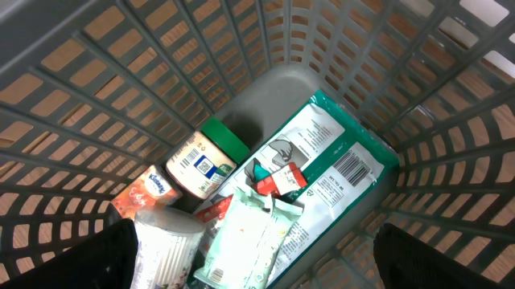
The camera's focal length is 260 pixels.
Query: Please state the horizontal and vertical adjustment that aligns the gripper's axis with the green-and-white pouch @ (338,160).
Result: 9.9 cm right, 9.0 cm down
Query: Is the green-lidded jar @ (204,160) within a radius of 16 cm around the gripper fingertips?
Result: no
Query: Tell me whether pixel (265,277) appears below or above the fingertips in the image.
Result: below
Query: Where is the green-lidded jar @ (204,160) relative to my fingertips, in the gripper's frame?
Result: 6.1 cm left, 7.4 cm down, 18.5 cm forward
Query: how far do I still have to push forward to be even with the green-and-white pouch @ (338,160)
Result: 21.4 cm
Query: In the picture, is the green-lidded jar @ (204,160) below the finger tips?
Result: no
